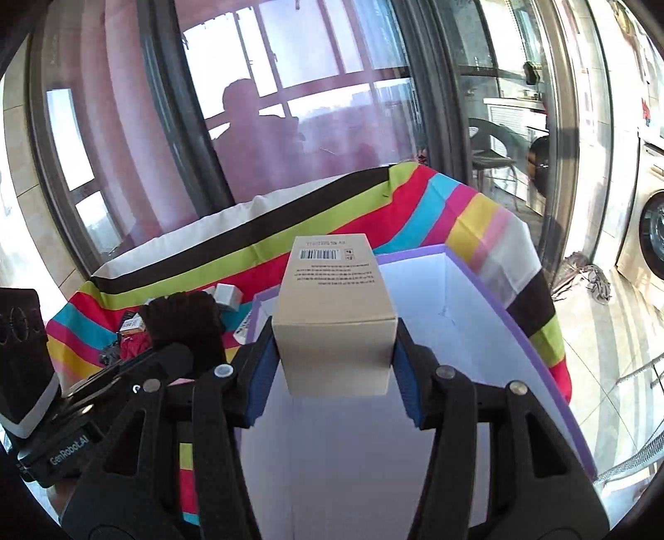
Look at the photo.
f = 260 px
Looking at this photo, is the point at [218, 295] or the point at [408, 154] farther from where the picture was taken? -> It's the point at [408, 154].
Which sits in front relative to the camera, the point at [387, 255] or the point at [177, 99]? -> The point at [387, 255] is in front.
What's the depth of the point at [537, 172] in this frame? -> 114.4 cm, roughly.
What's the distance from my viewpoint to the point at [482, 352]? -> It's roughly 24.8 cm from the lens.
